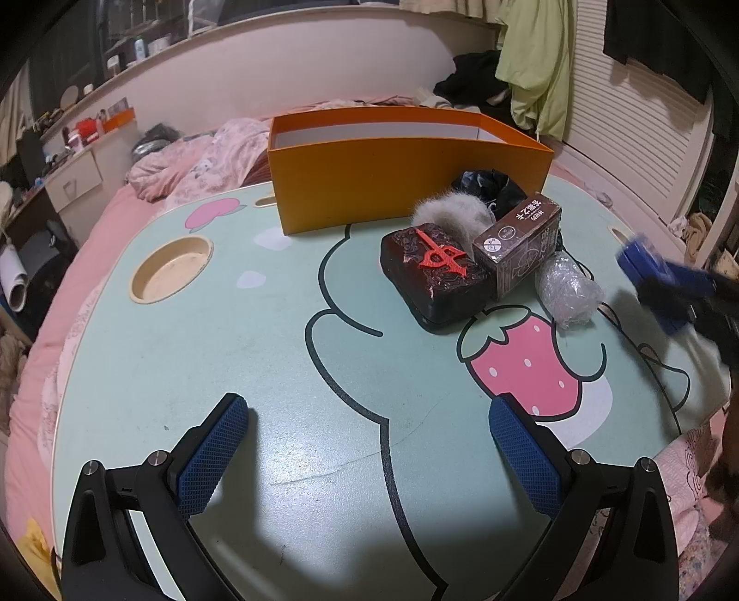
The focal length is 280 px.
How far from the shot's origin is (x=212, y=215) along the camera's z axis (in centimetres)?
21.6

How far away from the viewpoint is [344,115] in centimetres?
23.4

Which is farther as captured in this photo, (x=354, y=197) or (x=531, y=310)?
(x=354, y=197)

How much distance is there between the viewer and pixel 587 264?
7.09 inches

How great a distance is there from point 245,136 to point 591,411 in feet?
2.590

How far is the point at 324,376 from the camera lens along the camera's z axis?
0.124 metres

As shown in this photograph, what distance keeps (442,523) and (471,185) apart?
0.185m

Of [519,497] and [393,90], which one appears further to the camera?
[393,90]

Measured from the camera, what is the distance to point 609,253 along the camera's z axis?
192 millimetres

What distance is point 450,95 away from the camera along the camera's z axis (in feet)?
3.268

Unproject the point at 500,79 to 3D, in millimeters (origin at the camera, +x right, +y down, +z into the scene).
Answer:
(506, -890, 748)

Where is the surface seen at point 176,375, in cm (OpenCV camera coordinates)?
(-9.6, 3.2, 11.9)

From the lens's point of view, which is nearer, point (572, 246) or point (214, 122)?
point (572, 246)

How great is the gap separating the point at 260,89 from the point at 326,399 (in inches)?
53.20

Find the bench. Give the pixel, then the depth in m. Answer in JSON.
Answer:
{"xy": [185, 352], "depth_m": 0.128}

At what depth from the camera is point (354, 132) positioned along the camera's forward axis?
0.248m

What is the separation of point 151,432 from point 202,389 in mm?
36

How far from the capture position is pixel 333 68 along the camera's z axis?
91.9 centimetres
